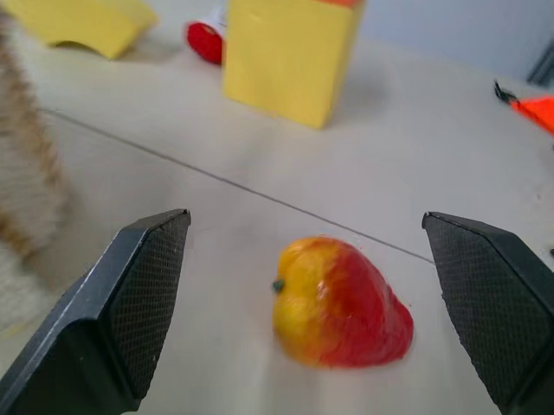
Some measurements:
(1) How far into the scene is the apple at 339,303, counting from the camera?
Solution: Approximately 13.7 cm.
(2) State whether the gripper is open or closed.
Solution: The gripper is open.
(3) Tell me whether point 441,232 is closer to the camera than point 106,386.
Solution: no
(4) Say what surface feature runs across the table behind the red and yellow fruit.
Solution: a thin dark seam
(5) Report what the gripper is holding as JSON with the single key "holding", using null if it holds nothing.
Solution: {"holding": null}
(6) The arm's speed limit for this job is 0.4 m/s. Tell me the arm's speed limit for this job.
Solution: The arm's speed limit is 0.4 m/s.
